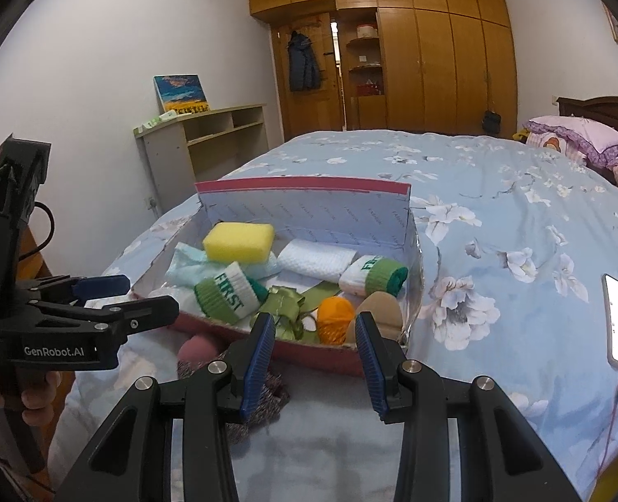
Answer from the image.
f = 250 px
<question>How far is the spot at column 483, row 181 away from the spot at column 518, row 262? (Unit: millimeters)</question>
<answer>About 343mm, straight-line.</answer>
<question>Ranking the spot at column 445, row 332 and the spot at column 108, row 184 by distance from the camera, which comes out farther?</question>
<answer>The spot at column 108, row 184 is the farther one.</answer>
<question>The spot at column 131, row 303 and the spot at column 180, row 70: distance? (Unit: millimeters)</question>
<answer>2114mm or so.</answer>
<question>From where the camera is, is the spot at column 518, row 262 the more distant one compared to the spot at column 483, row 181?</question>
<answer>No</answer>
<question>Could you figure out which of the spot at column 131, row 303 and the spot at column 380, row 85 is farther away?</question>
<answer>The spot at column 380, row 85 sits farther back.</answer>
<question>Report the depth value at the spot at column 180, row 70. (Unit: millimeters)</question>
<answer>It's about 1398mm away.</answer>
